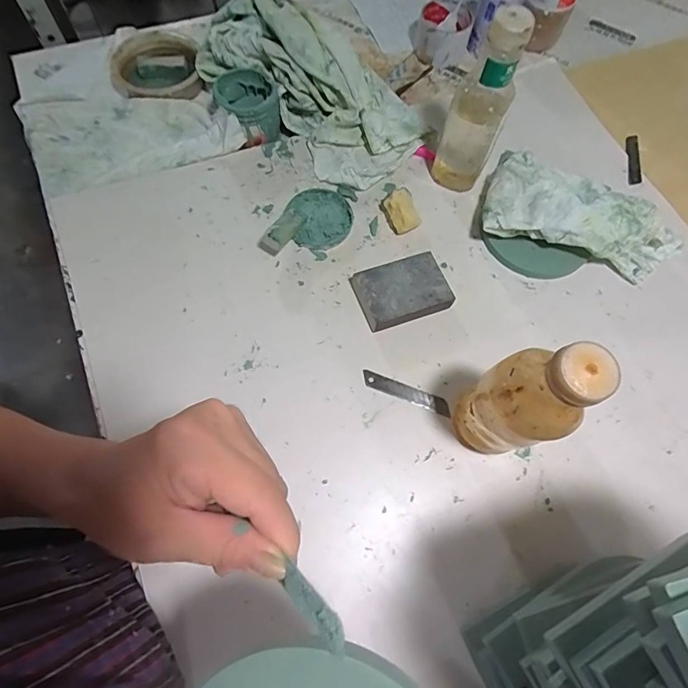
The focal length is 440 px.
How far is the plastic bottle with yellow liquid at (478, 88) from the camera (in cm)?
49.9
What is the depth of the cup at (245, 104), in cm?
57.5
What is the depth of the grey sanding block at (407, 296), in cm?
51.0
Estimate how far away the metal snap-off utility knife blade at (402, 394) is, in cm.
48.1
